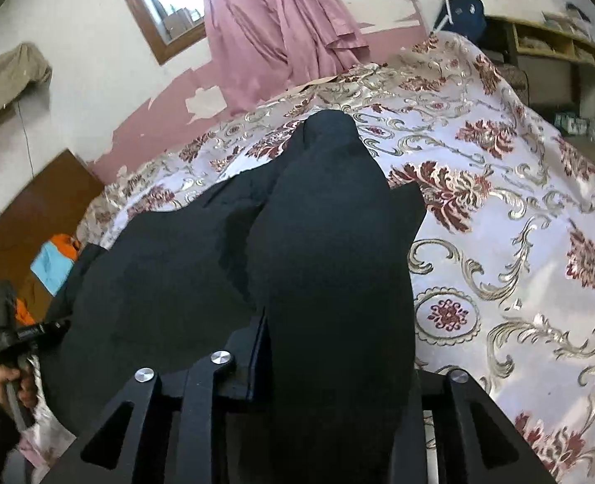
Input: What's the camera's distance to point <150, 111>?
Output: Roughly 108.7 centimetres from the viewpoint.
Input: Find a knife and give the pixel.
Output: I'd need a view that shows the knife, and this one doesn't.
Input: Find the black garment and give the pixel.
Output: <163, 279>
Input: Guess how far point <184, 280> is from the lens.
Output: It's roughly 16.0 centimetres from the lens.
